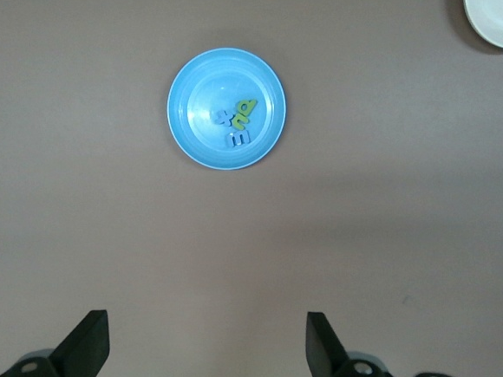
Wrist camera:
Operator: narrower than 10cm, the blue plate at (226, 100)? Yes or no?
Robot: no
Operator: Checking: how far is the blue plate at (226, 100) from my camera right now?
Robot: around 57.8cm
